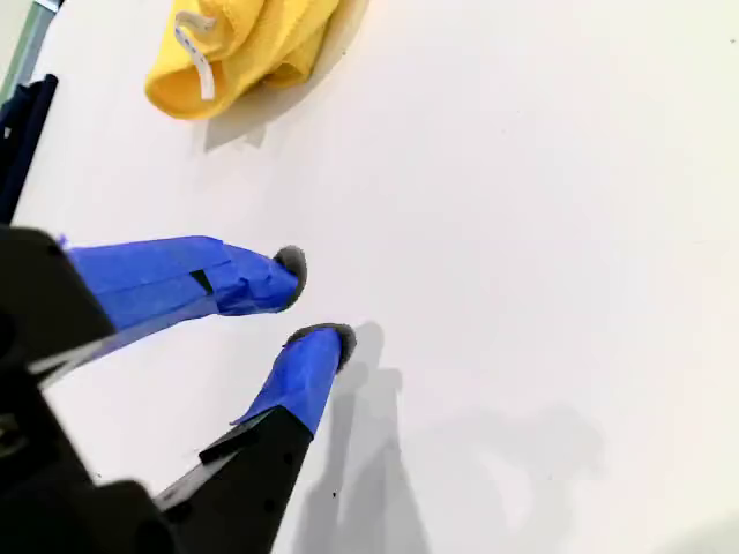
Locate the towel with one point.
248,47
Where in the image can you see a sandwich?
Not found.
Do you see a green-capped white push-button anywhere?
No.
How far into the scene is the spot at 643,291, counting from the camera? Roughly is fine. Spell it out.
Twelve centimetres.
